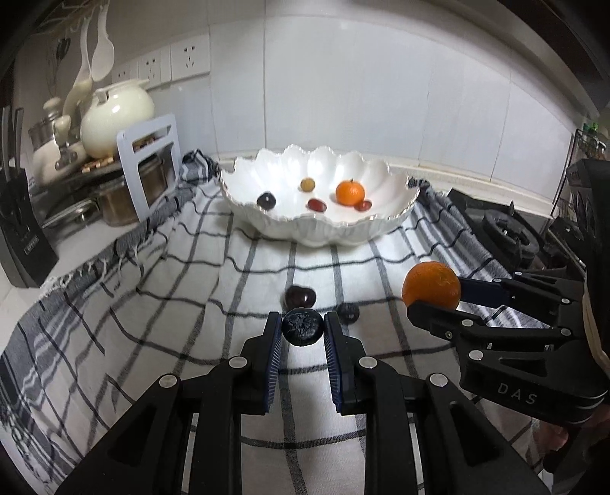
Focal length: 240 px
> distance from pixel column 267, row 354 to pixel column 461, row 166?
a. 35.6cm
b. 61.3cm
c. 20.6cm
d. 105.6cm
b. 61.3cm
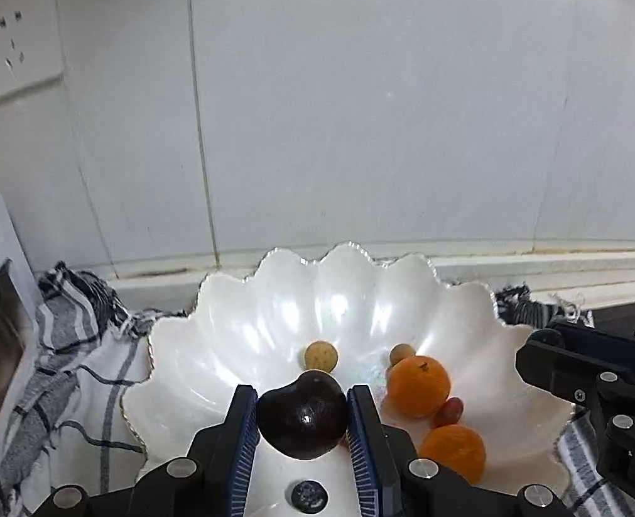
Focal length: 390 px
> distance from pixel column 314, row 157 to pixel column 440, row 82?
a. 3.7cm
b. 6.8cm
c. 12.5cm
c. 12.5cm
